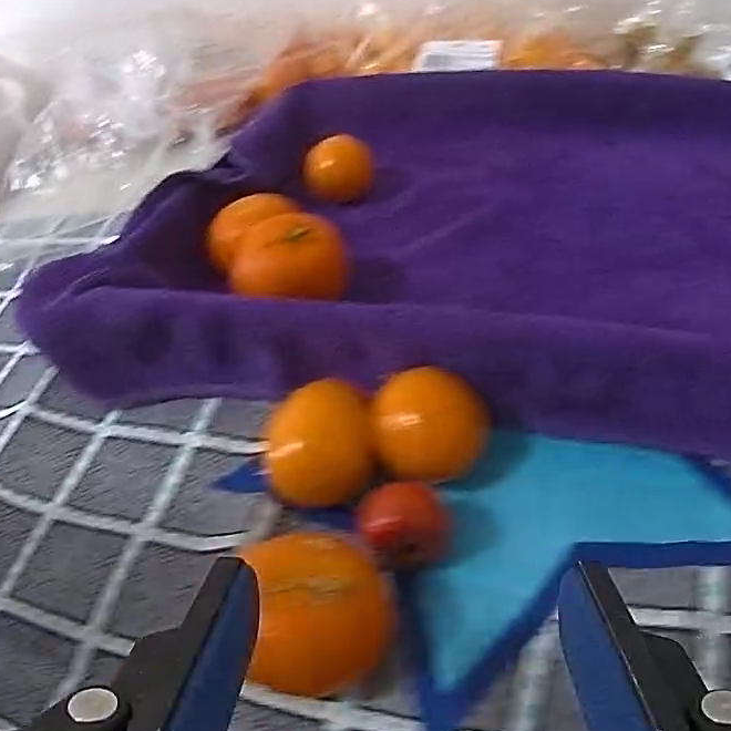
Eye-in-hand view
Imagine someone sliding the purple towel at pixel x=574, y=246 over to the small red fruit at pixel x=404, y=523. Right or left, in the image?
Left.
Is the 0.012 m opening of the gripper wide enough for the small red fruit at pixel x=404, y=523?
No.
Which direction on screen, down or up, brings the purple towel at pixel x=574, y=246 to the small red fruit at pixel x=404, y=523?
Down.
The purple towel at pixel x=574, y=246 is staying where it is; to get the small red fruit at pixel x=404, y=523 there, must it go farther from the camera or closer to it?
Farther.
